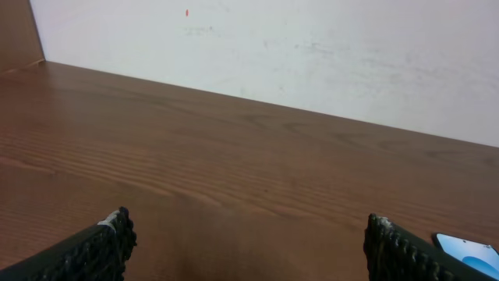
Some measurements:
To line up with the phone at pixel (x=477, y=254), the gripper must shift right.
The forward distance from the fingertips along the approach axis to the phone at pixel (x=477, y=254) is 14.5 cm.
